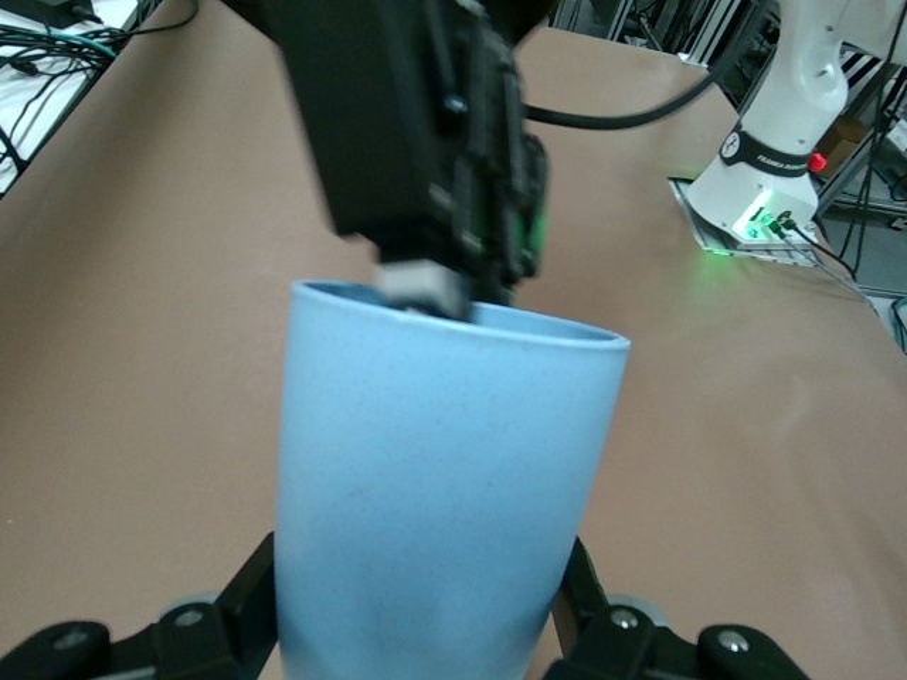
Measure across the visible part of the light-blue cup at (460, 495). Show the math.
Real size: about 6.9 cm
Edges: (277, 477), (582, 507)
Size in pixels = sqrt((582 - 277)^2 + (507 - 477)^2) = 306 px
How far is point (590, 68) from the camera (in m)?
1.185
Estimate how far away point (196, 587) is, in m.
0.417
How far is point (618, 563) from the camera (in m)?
0.497
